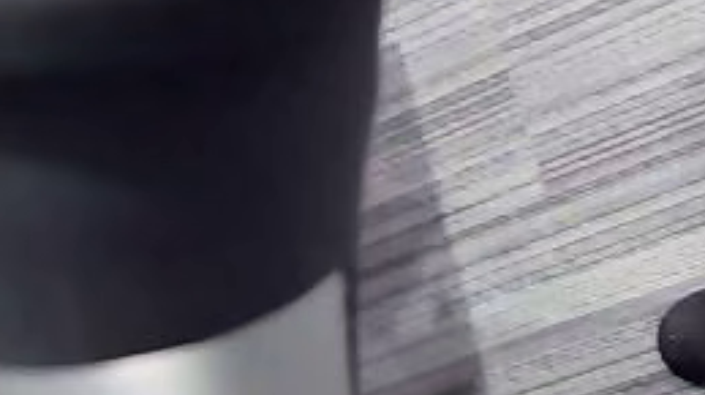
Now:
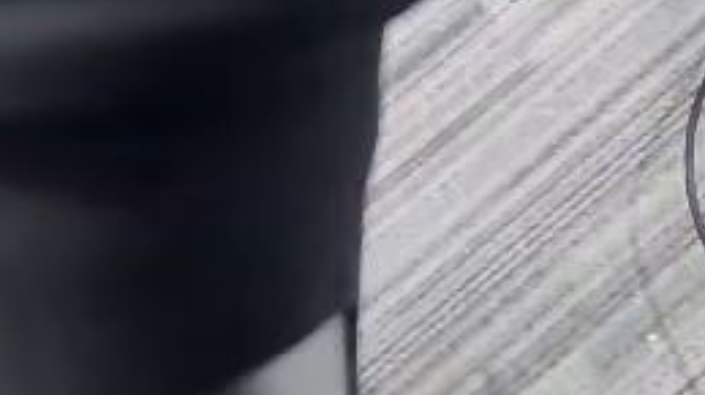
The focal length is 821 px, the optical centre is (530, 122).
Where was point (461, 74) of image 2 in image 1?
out of view
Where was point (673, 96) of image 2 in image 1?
out of view
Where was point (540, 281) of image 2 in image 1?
out of view
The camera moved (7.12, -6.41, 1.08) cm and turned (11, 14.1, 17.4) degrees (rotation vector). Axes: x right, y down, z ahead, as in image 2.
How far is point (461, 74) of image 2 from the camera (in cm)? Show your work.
In image 1: out of view, so can't triangulate
Estimated depth: about 70.1 cm
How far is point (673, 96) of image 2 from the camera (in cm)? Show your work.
In image 1: out of view, so can't triangulate
Estimated depth: about 65.2 cm
